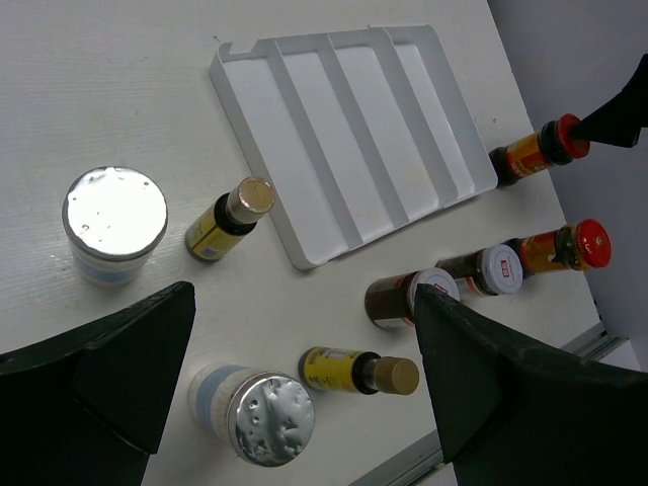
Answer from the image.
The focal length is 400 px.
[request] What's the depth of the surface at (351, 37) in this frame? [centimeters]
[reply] I'd say 54.4 cm.
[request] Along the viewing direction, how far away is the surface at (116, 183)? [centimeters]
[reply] It's roughly 24.1 cm from the lens.
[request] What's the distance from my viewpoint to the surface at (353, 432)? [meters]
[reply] Close to 0.444 m.
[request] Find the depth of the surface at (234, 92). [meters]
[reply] 0.423 m, roughly.
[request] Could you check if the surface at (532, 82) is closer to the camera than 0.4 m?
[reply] no
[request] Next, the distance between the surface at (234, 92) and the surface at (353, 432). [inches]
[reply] The distance is about 15.6 in.
